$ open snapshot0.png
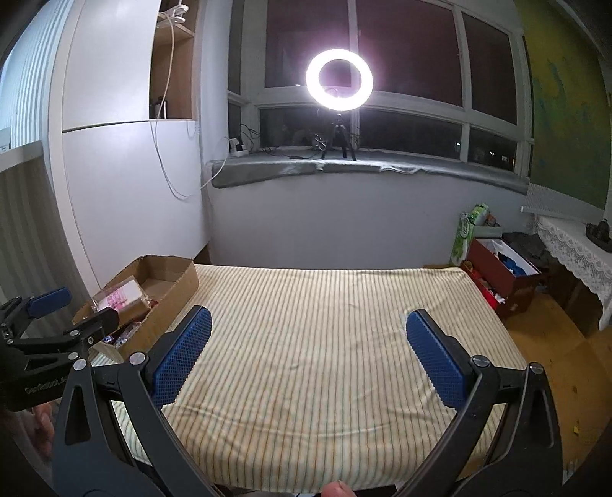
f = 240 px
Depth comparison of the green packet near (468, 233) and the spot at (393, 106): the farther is the spot at (393, 106).
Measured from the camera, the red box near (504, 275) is 584 millimetres away.
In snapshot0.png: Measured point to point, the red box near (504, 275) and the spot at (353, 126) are 1260 millimetres apart.
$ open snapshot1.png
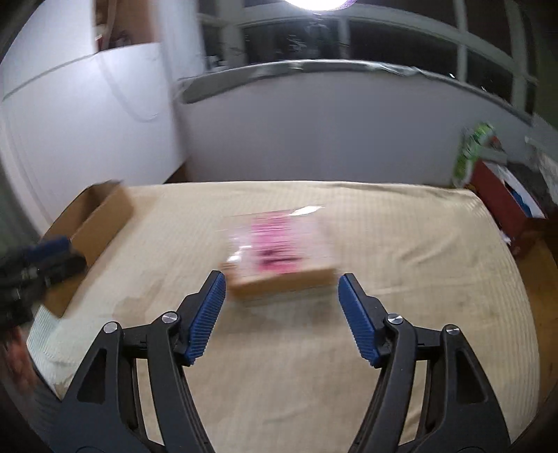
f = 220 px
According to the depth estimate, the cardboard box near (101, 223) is 248 millimetres from the camera.
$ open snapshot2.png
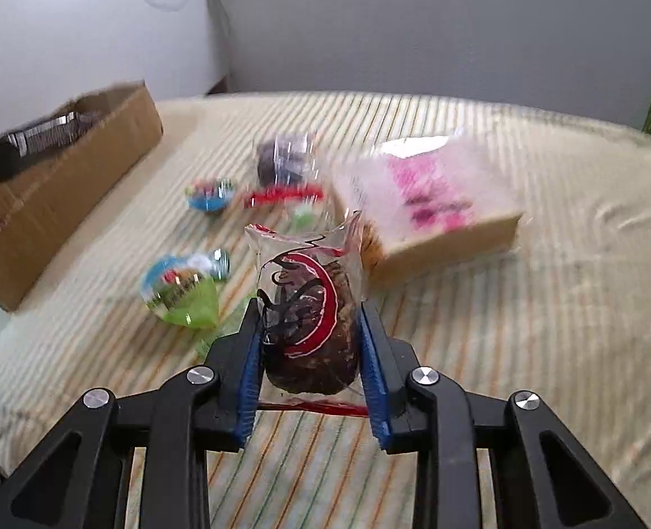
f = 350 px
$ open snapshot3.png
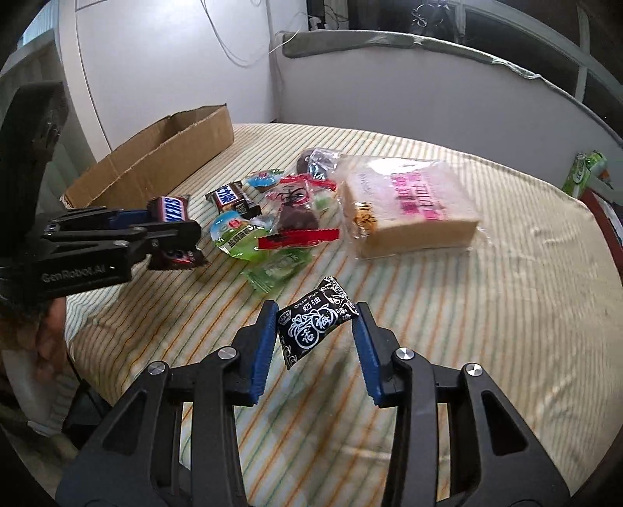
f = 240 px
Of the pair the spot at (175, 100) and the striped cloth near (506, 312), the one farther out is the spot at (175, 100).
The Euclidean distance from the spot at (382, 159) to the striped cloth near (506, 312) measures 157 millimetres.
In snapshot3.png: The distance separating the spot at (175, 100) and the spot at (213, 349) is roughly 522 millimetres.
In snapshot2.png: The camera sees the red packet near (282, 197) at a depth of 222 millimetres.
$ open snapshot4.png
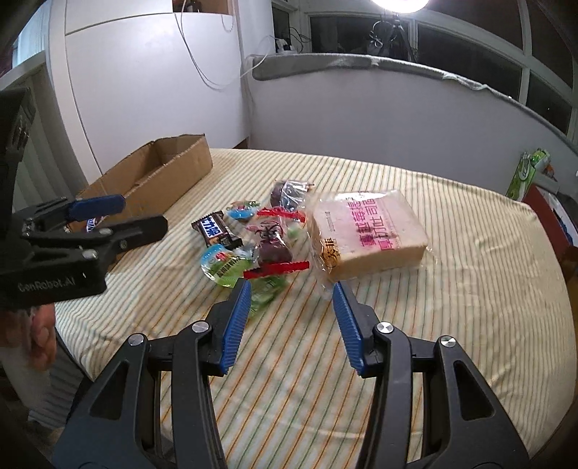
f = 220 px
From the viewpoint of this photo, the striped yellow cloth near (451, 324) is 139 millimetres away.
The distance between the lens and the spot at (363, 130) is 678 millimetres.
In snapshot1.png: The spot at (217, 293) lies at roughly 97 millimetres from the camera.
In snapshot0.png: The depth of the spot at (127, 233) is 463 millimetres.
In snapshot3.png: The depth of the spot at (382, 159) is 188 millimetres.
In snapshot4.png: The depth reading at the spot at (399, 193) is 213 millimetres.
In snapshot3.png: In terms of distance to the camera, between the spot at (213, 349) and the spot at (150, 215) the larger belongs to the spot at (150, 215).
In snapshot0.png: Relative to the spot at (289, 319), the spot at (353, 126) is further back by 1031 millimetres.
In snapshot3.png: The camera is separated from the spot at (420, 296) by 143 millimetres.
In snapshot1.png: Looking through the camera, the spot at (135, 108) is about 482 millimetres away.
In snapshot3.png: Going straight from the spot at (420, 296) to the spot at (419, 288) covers 6 millimetres.
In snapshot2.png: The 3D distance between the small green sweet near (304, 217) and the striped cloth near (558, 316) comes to 164 millimetres.
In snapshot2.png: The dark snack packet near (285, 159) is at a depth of 236 millimetres.
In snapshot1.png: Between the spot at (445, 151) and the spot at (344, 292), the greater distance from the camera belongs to the spot at (445, 151).
